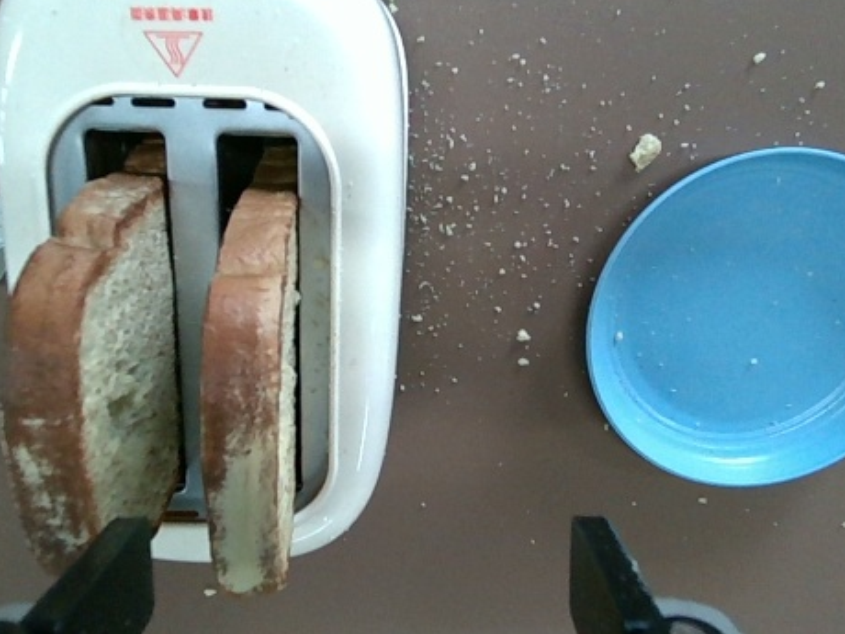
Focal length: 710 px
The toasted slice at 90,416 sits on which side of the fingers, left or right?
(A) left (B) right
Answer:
(A)
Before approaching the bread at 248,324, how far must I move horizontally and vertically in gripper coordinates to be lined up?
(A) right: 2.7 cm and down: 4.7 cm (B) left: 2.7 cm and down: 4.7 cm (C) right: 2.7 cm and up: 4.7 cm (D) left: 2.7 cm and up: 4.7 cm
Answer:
(D)
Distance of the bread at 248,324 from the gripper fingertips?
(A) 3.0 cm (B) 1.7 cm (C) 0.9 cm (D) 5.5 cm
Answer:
(D)
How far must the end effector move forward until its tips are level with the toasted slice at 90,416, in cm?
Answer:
1.4 cm
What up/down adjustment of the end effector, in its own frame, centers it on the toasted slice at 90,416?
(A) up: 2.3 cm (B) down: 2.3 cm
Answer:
(A)
